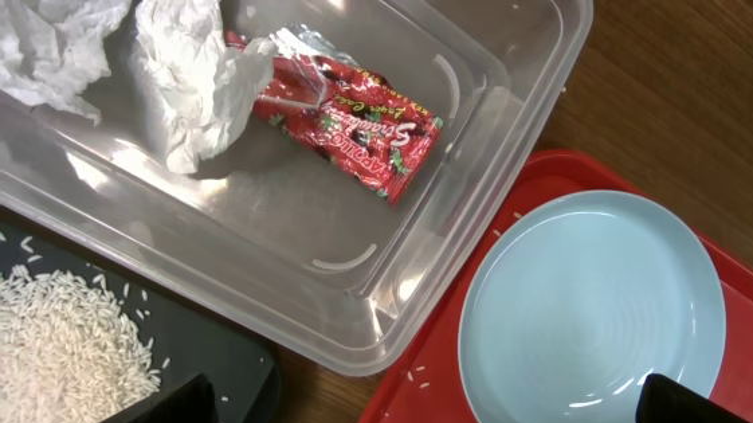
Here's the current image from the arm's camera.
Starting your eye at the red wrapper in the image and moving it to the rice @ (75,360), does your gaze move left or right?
Left

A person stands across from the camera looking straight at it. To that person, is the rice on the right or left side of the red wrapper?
Right

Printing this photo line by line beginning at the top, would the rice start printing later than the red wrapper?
Yes

